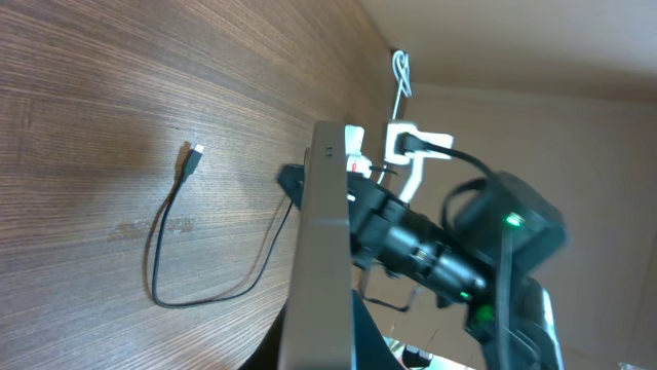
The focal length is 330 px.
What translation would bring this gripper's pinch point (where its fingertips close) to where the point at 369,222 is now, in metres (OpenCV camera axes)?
(0.033, -0.004, 0.173)

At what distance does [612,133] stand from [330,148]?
99.7 centimetres

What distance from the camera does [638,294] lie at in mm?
765

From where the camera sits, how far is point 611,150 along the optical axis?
2.653ft

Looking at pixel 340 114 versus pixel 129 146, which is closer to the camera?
pixel 129 146

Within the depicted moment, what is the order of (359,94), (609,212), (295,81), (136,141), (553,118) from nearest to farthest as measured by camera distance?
1. (136,141)
2. (295,81)
3. (359,94)
4. (609,212)
5. (553,118)

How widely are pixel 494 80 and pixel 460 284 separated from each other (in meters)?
0.730

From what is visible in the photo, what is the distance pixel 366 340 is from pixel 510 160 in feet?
3.159

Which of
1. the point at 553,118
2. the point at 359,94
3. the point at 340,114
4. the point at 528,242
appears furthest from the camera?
the point at 553,118

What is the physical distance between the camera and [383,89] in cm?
80.0

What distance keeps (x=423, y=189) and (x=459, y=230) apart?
72.2 centimetres

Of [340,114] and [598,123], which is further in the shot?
[598,123]

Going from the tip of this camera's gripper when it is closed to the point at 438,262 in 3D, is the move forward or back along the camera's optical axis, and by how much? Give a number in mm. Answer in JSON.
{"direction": "forward", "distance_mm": 192}

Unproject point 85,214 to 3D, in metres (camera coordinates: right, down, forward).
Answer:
(-0.188, 0.022, 0.255)

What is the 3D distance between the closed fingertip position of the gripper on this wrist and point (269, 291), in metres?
0.461

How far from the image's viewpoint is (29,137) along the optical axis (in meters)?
0.214

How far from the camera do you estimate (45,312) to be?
0.245 meters

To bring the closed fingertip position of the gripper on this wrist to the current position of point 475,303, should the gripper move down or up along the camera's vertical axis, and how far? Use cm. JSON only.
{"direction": "down", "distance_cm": 6.9}

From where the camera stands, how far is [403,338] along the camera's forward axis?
1.014 meters

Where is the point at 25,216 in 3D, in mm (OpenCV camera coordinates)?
(-205, 20, 221)

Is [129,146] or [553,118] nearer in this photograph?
[129,146]

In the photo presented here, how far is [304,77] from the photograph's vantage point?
1.591ft

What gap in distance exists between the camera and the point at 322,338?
0.212 feet

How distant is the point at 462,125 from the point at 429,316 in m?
0.565

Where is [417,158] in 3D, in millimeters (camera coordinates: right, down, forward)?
(78, -24, 294)

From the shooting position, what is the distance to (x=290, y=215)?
0.532 meters
